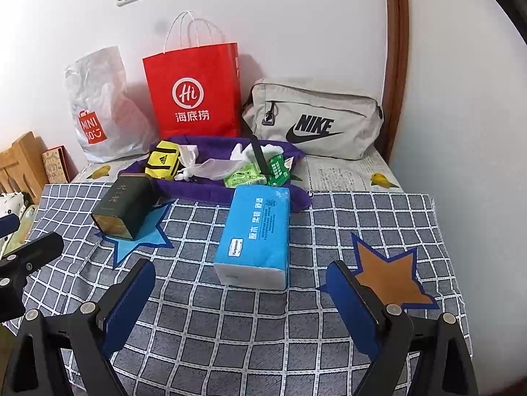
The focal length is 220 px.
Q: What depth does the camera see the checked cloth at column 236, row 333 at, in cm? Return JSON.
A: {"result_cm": 23.9}
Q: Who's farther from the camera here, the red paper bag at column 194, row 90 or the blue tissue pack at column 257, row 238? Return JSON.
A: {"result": "red paper bag"}
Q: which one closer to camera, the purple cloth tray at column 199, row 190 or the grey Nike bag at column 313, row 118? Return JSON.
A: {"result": "purple cloth tray"}
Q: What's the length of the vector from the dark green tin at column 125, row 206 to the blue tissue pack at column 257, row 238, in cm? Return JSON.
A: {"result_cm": 22.8}
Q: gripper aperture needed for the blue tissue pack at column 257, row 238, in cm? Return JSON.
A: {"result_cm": 8.7}
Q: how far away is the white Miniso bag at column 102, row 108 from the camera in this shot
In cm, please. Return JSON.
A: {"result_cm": 45.8}
